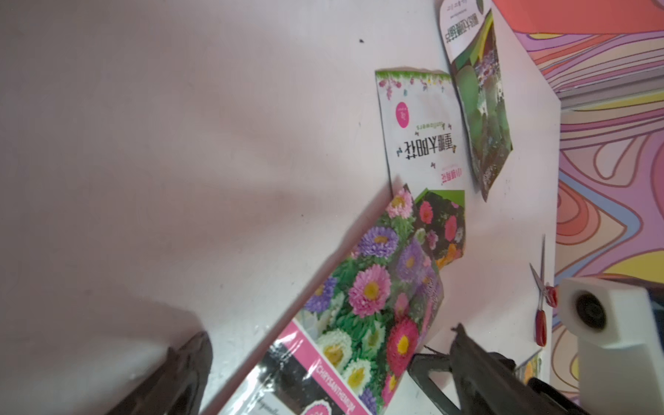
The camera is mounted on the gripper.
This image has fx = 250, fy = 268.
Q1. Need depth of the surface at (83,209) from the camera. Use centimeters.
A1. 7.3

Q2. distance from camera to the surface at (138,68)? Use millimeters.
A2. 81

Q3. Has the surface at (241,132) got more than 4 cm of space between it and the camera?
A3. Yep.

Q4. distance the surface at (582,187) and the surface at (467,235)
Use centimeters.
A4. 50.9

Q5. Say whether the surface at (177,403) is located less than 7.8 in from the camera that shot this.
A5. Yep.

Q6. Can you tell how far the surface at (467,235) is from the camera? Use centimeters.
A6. 24.8

